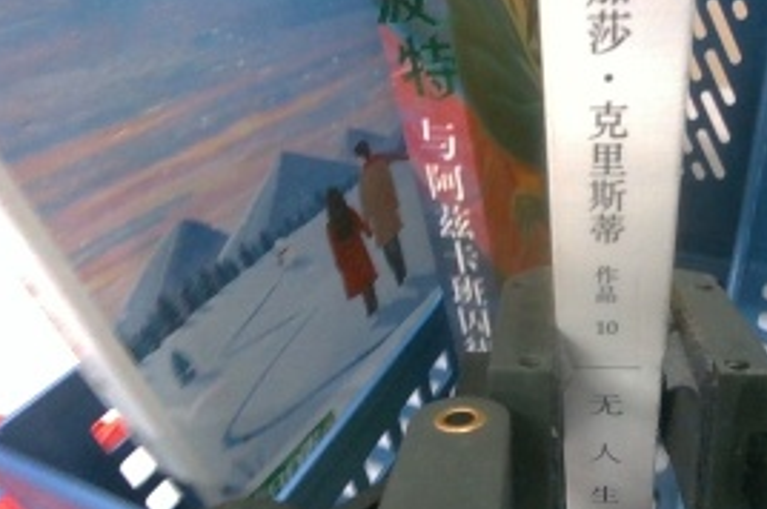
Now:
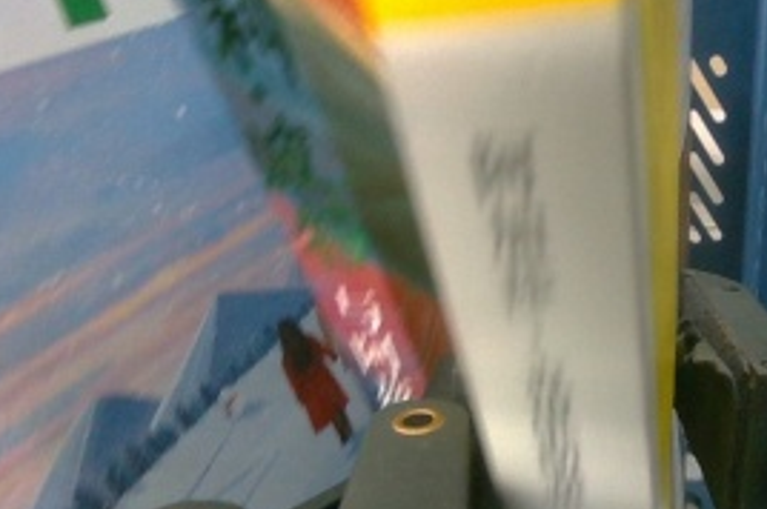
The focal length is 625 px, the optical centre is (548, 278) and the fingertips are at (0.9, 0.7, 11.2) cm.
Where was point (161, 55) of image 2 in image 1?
out of view
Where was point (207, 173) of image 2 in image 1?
[283, 40]
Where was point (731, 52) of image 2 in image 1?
out of view
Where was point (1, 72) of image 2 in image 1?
out of view
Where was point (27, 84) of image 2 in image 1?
out of view
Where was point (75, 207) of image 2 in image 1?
[179, 47]
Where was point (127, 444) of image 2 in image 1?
[201, 267]
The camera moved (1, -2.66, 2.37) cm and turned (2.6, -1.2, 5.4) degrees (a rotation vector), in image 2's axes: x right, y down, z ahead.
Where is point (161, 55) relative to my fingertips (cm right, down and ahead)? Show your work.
In image 1: out of view, so can't triangulate
Estimated depth: about 15.1 cm
Right of the camera: about -9.5 cm
Down from the camera: about -5.5 cm
From the fingertips = (right, down, depth) - fingertips = (-9.5, -5.5, 15.1) - (0.9, 0.7, 11.2) = (-10.4, -6.2, 3.9) cm
If I closed now, would that point be between the fingertips? no
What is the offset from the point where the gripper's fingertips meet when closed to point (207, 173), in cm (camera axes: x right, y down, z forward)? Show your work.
In image 1: (283, 40)
Lens distortion: small
Corrected for the turn = (283, 40) rotated by (-2.6, 1.2, -5.4) degrees = (283, 98)
Parallax in x = 283 - 207 = 76 px
Pixels from centre = 283 - 548 = -265 px
Depth = (focal length * move right - pixels from centre * move ahead) / parallax = (625 * 1 - (-265) * 2.37) / 76 = (625 - (-628.05)) / 76 = 1253.05 / 76 = 16.5 cm
Right of the camera = (x - centre x) * depth / focal length = (207 - 548) * 16.5 / 625 = -9.0 cm
Down from the camera = (y - centre y) * depth / focal length = (173 - 278) * 16.5 / 625 = -2.8 cm
From the fingertips = (right, down, depth) - fingertips = (-9.0, -2.8, 16.5) - (0.9, 0.7, 11.2) = (-9.9, -3.5, 5.3) cm
If I closed now, would that point be between the fingertips? no
